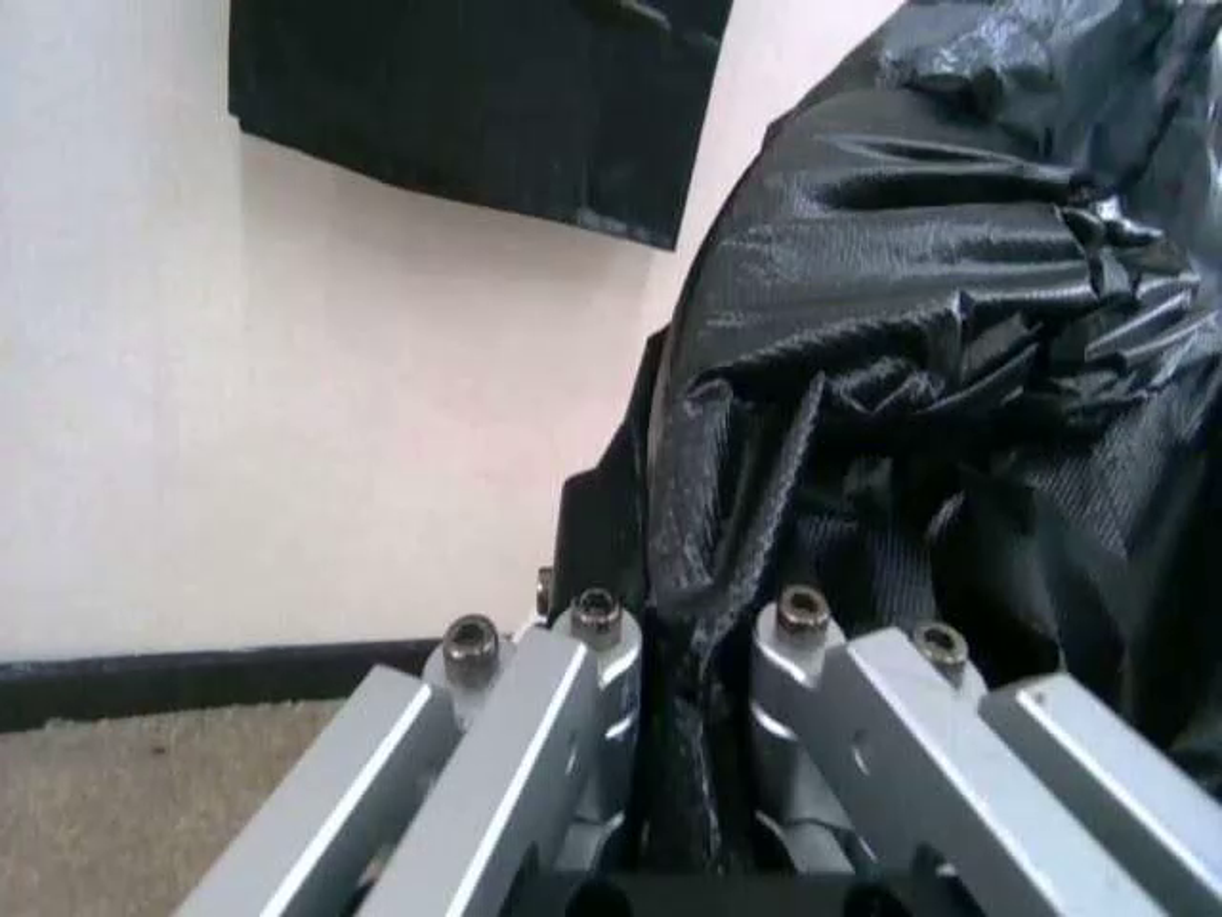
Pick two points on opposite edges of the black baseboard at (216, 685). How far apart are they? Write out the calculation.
Physical size ≈ 4.4 cm
Edge pixels: (215, 653), (218, 706)
Size in pixels = sqrt((218 - 215)^2 + (706 - 653)^2) = 53 px
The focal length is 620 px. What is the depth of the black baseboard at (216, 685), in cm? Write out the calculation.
Distance from the camera = focal length * physical size / size in pixels = 620 * 4.4 / 53 = 51.5 cm
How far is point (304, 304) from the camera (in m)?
0.440
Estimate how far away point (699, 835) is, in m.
0.091
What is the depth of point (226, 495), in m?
0.481
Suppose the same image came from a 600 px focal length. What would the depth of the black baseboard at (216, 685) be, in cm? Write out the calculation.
Distance from the camera = focal length * physical size / size in pixels = 600 * 4.4 / 53 = 49.8 cm
